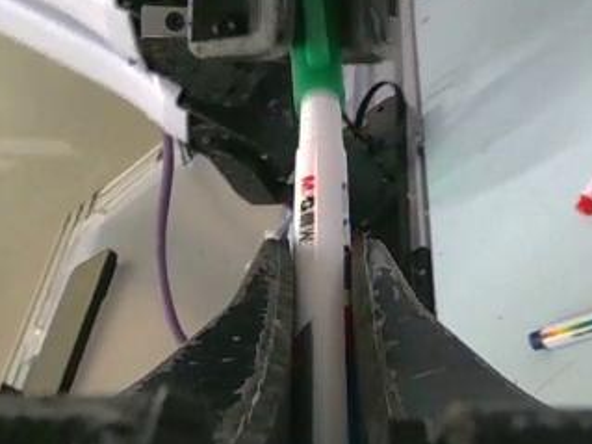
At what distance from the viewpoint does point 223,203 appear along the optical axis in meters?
0.746

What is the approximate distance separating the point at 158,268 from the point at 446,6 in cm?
35.7

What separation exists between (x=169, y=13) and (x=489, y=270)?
0.858 ft

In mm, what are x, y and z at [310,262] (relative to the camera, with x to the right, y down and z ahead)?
(2, 6, 123)

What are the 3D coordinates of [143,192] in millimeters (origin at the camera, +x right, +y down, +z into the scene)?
(-174, -36, 928)

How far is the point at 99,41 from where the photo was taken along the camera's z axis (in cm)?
44.8

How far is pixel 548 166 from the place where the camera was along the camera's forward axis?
1.466ft

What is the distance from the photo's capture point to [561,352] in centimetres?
37.3

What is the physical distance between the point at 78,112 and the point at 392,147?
718mm

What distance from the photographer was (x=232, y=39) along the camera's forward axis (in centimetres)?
19.9

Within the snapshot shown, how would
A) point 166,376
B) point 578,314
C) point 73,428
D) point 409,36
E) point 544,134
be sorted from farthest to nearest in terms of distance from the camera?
point 409,36 → point 544,134 → point 578,314 → point 166,376 → point 73,428

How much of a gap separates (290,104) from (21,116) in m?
0.786

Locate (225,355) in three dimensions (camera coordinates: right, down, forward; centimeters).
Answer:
(-0.8, 1.5, 9.0)

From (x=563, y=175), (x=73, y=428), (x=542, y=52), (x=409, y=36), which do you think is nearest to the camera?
(x=73, y=428)

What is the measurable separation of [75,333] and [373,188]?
1.340 feet

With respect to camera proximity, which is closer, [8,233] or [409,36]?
[409,36]

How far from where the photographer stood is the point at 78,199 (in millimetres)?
1132

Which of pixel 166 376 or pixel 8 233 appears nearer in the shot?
pixel 166 376

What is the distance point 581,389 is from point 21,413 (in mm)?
353

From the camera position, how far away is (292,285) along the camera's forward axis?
4.51 inches

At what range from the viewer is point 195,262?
0.719 meters

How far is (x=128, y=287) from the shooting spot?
0.800 m

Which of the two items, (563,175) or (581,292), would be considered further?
(563,175)
